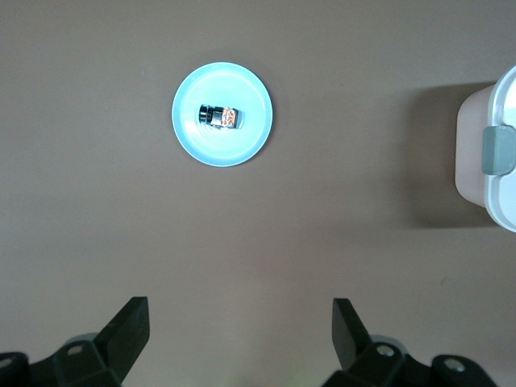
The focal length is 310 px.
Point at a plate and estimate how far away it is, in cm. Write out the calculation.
Position in the image: (221, 84)
Endpoints: (222, 62), (222, 166)
Span in pixels = 166 − 62 = 104 px
Physical span ≈ 18.6 cm
Distance from the camera = focal length × physical span / span in pixels = 310 × 18.6 / 104 = 55.4 cm
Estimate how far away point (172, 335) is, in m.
0.664
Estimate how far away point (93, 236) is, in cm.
64.2
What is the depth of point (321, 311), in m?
0.629
